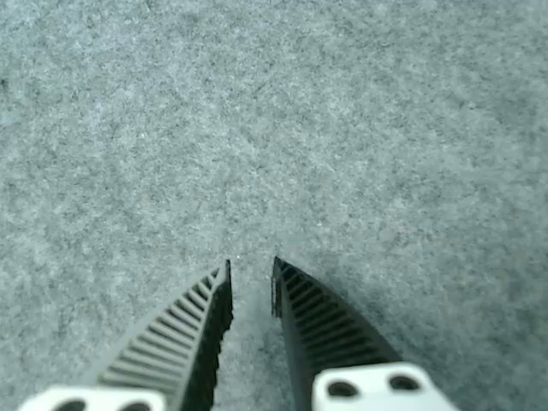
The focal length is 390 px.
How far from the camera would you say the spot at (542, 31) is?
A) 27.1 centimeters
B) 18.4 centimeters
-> B)
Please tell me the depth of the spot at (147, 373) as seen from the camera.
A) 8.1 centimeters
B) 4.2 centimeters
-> A)
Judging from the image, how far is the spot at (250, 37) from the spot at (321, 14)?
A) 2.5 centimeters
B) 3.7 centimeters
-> B)
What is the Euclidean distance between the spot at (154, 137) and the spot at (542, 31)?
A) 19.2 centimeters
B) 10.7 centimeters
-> A)
